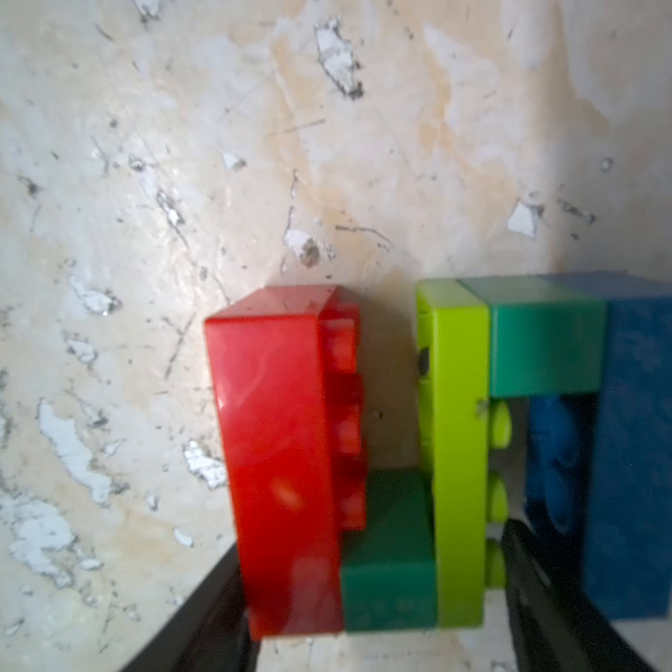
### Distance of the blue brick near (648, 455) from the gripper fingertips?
63 millimetres

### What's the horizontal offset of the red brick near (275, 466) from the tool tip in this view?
left by 18 millimetres

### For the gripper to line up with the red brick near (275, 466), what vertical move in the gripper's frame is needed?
up by 37 millimetres

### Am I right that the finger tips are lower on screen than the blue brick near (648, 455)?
yes

